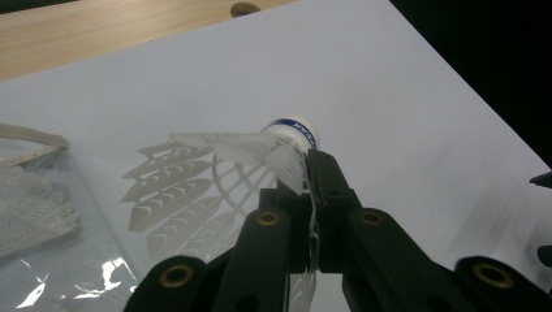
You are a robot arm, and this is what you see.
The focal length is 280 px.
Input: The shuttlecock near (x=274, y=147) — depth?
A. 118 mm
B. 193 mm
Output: A
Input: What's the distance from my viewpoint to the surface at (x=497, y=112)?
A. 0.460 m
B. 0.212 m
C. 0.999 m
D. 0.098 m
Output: A
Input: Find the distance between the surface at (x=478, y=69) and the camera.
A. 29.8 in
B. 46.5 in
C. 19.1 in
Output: C
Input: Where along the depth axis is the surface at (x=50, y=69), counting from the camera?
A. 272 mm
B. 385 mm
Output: A
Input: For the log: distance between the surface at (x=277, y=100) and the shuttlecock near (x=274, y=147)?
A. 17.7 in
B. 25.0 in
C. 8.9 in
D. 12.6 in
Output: C
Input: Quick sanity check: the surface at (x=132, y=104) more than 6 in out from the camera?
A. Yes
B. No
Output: A
